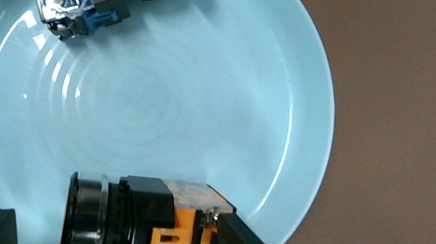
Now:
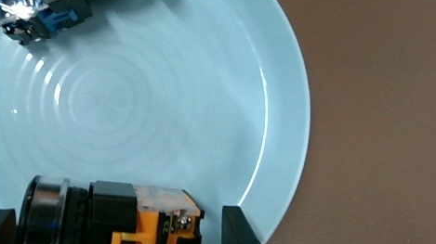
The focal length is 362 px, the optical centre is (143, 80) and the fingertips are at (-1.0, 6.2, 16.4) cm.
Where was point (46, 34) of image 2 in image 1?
[85, 32]
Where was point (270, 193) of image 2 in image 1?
[291, 198]
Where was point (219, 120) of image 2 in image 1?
[245, 124]
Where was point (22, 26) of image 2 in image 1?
[65, 23]
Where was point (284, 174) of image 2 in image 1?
[305, 180]
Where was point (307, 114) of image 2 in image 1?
[331, 126]
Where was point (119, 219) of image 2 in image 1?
[158, 216]
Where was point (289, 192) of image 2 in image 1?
[309, 198]
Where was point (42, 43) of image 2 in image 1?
[80, 39]
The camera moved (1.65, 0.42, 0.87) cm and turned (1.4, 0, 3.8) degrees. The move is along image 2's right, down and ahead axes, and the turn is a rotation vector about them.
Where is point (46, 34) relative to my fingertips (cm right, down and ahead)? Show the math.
Same point in image 1: (85, 32)
Lens distortion: small
Corrected for the turn = (85, 32) rotated by (-1.4, 0, -3.8) degrees = (82, 45)
Disparity in x = 82 - 46 = 36 px
Pixels from centre = 82 - 143 = -61 px
Depth = (focal length * move right - pixels from centre * move ahead) / disparity = (362 * 1.65 - (-61) * 0.87) / 36 = (597.3 - (-53.07)) / 36 = 650.37 / 36 = 18.1 cm
Right of the camera = (x - centre x) * depth / focal length = (46 - 143) * 18.1 / 362 = -4.9 cm
Down from the camera = (y - centre y) * depth / focal length = (34 - 80) * 18.1 / 362 = -2.3 cm
From the fingertips = (right, down, depth) - fingertips = (-4.9, -2.3, 18.1) - (-1.0, 6.2, 16.4) = (-3.9, -8.5, 1.7) cm
If I closed now, would that point be between the fingertips? no
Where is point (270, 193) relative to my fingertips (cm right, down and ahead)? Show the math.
Same point in image 1: (291, 198)
Lens distortion: small
Corrected for the turn = (291, 198) rotated by (-1.4, 0, -3.8) degrees = (300, 198)
Disparity in x = 300 - 270 = 30 px
Pixels from centre = 300 - 143 = 157 px
Depth = (focal length * move right - pixels from centre * move ahead) / disparity = (362 * 1.65 - 157 * 0.87) / 30 = (597.3 - 136.59) / 30 = 460.71 / 30 = 15.4 cm
Right of the camera = (x - centre x) * depth / focal length = (270 - 143) * 15.4 / 362 = 5.4 cm
Down from the camera = (y - centre y) * depth / focal length = (193 - 80) * 15.4 / 362 = 4.8 cm
From the fingertips = (right, down, depth) - fingertips = (5.4, 4.8, 15.4) - (-1.0, 6.2, 16.4) = (6.4, -1.4, -1.0) cm
If I closed now, would that point be between the fingertips? no
